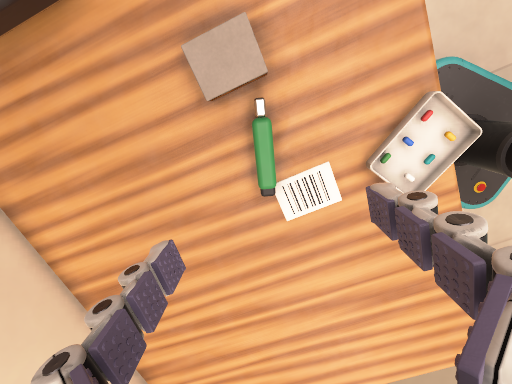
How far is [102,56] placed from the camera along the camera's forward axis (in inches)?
15.13

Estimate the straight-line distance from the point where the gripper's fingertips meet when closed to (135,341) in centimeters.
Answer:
8.4

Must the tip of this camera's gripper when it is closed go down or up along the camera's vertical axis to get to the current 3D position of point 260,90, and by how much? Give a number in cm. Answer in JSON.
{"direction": "up", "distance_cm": 18.6}

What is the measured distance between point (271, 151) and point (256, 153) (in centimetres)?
2.5

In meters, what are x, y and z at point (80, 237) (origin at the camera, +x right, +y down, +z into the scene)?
(-0.351, 0.091, 0.493)

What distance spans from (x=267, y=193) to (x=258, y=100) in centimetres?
15.0

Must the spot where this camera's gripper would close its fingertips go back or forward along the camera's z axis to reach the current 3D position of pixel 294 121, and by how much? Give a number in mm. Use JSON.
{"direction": "forward", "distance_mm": 265}

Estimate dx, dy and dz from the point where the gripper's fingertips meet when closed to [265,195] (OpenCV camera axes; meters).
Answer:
(0.008, -0.017, 0.276)

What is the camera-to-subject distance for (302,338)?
573 millimetres

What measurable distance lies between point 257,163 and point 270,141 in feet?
0.136

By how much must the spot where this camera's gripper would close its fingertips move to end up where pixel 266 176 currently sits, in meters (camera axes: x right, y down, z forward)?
(0.009, -0.048, 0.261)

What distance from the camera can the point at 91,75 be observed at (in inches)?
15.50

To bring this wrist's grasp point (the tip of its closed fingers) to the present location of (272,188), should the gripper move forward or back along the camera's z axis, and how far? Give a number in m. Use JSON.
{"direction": "forward", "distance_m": 0.271}

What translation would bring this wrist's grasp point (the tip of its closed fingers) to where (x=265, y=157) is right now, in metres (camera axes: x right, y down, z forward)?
(0.007, -0.079, 0.252)

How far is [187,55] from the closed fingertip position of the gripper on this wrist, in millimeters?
311

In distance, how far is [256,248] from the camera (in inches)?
19.49

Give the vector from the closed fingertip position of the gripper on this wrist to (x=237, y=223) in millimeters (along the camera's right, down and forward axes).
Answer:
(-44, 38, 329)

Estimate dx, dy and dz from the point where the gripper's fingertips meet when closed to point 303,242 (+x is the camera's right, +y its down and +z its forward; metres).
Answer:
(0.086, 0.078, 0.341)

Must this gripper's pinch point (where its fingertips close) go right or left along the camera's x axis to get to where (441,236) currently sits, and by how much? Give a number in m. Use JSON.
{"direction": "right", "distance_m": 0.055}

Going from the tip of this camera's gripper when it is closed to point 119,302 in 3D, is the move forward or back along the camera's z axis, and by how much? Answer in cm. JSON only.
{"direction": "back", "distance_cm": 4.4}
